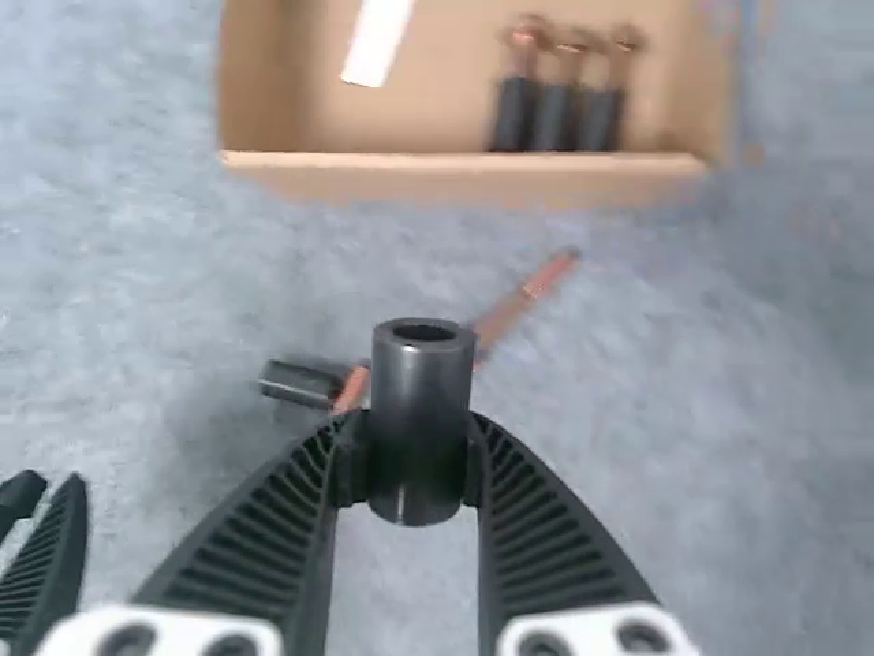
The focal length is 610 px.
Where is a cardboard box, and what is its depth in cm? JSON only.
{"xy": [317, 137], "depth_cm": 31.0}
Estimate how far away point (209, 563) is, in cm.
8.7
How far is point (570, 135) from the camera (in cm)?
28.6
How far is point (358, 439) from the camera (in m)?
0.122
